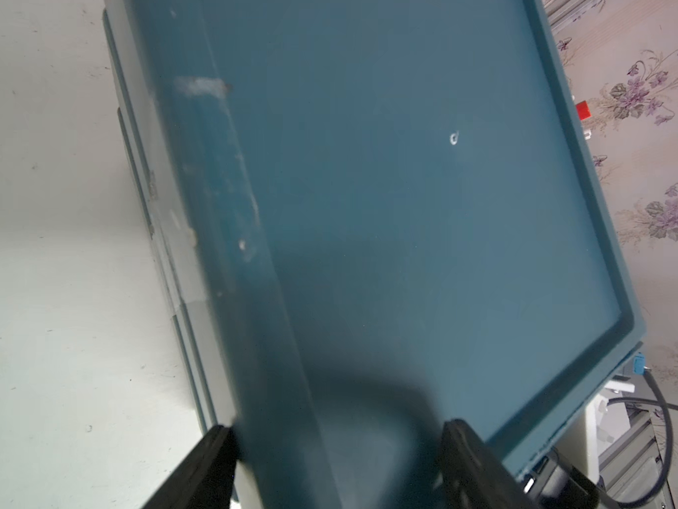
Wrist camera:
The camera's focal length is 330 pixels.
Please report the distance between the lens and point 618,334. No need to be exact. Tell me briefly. Somewhere near 16 centimeters.
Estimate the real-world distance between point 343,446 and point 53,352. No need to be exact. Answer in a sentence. That's roughly 24 centimeters.
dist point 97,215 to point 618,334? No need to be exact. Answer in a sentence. I'd say 33 centimeters.
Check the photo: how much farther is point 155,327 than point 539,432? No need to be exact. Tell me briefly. 14 centimeters farther.
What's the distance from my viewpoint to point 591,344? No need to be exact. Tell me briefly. Estimated at 15 centimeters.
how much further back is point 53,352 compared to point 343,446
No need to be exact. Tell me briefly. By about 14 centimeters.
